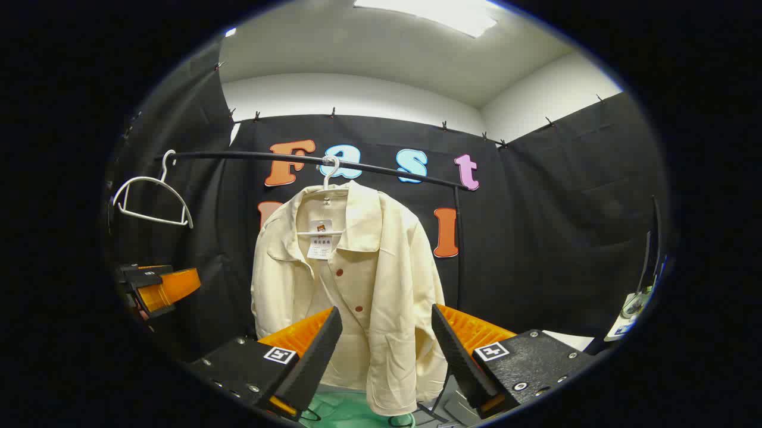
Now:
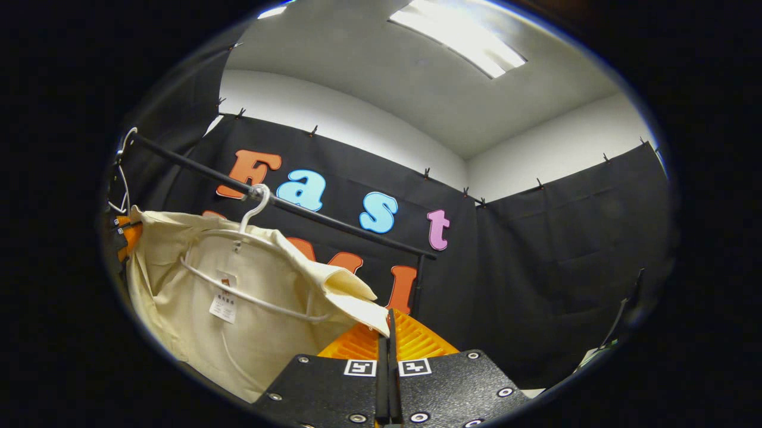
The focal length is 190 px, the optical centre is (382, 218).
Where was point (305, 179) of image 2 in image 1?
[340, 153]
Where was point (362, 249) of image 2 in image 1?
[406, 197]
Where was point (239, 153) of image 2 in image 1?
[273, 148]
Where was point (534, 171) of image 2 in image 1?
[542, 111]
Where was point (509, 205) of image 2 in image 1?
[527, 143]
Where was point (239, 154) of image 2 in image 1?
[274, 149]
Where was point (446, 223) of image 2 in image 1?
[474, 166]
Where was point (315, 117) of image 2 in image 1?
[329, 101]
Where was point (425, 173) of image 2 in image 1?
[443, 126]
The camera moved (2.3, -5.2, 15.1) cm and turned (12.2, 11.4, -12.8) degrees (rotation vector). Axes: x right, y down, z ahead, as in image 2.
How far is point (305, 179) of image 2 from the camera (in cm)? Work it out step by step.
Match in image 1: (340, 153)
Lens distortion: too large to triangulate
Depth: about 88.3 cm
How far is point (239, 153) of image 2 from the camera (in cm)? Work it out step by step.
Match in image 1: (273, 148)
Lens distortion: too large to triangulate
Depth: about 74.0 cm
